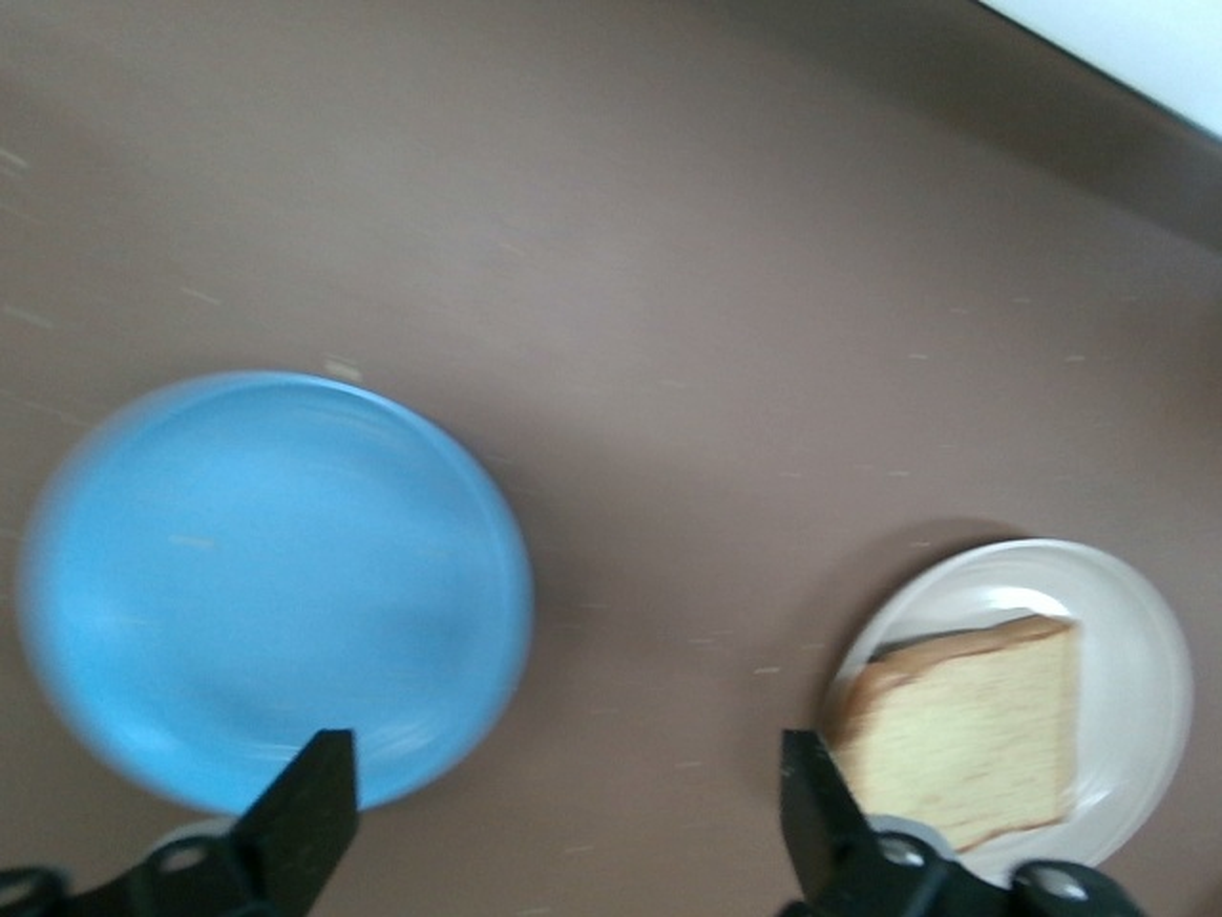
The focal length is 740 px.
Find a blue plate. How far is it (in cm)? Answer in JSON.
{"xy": [270, 583], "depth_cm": 33.3}
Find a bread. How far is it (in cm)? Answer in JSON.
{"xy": [965, 726], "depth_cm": 36.4}
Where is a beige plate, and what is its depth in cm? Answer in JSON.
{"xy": [1137, 669], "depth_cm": 40.4}
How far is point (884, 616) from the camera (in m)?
0.363
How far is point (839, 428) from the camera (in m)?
0.369
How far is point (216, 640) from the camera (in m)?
0.334
